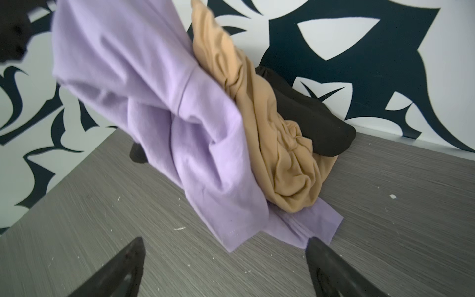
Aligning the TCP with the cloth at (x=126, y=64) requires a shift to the left.
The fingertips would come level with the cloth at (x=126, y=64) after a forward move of 69 millimeters.
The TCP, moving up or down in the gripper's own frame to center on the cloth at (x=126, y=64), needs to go 85 millimeters up.
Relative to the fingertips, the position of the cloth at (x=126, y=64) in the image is higher.
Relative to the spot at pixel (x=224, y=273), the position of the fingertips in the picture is higher.
